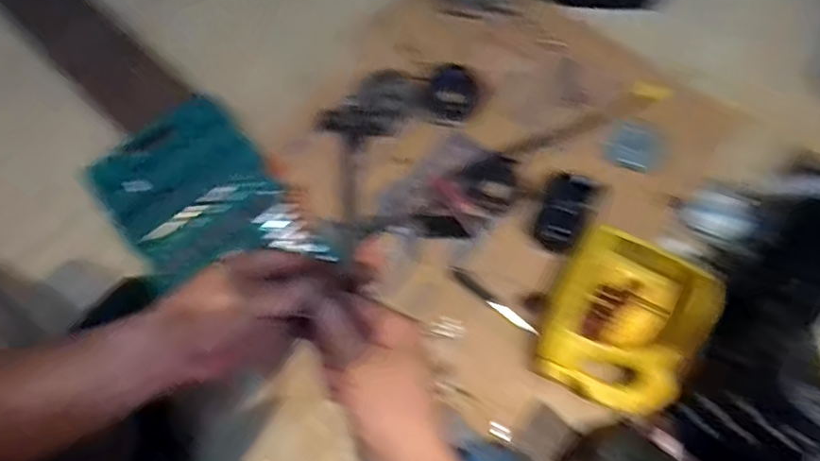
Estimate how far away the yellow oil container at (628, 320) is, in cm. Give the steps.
Edge pixels: (662, 247), (586, 398)
Physical span ≈ 23.0 cm
Apparent span = sqrt((662 - 586)^2 + (398 - 247)^2) = 169 px
Focal length ≈ 540 px
Depth = focal length * physical span / apparent span = 540 * 23.0 / 169 = 73.5 cm
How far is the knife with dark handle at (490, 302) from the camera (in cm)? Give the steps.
Edge pixels: (452, 268), (535, 335)
Physical span ≈ 15.8 cm
Apparent span = sqrt((535 - 452)^2 + (335 - 268)^2) = 107 px
Depth = focal length * physical span / apparent span = 540 * 15.8 / 107 = 79.7 cm
